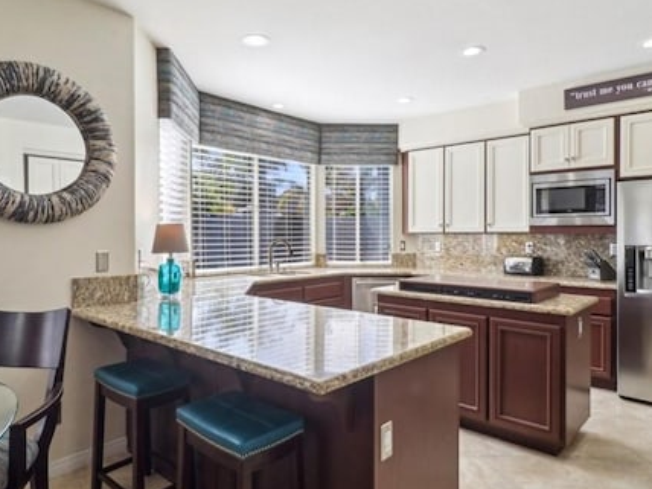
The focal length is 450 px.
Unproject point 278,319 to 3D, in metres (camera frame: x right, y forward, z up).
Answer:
(-0.22, 2.02, -0.34)

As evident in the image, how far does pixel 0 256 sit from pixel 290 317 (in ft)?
4.85

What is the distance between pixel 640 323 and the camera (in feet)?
11.4

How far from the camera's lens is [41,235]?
2.28 meters

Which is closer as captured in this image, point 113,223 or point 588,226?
point 113,223

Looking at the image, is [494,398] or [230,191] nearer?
[494,398]

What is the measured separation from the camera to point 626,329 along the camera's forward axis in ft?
11.6

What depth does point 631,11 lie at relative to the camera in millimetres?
2699

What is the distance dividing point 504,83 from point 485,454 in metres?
3.02

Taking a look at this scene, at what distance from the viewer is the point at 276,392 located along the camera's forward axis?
5.87 feet

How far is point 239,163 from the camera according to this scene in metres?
4.57

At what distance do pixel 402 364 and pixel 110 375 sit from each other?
134 cm

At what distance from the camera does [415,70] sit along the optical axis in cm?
363

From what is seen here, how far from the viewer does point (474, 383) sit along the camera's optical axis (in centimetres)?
288

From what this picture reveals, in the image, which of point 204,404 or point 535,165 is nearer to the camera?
point 204,404

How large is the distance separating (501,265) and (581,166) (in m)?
1.24

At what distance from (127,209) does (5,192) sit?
2.04ft

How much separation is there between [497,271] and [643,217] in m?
1.46

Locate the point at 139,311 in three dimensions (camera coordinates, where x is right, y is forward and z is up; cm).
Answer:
(-95, 223, -34)

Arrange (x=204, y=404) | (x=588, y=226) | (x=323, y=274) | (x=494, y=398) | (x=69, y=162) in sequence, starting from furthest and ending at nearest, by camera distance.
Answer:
(x=323, y=274) → (x=588, y=226) → (x=494, y=398) → (x=69, y=162) → (x=204, y=404)

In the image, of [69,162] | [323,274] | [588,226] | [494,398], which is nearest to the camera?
[69,162]

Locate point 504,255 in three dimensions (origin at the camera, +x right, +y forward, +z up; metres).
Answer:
(1.84, 4.69, -0.11)

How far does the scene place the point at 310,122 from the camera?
17.1 ft
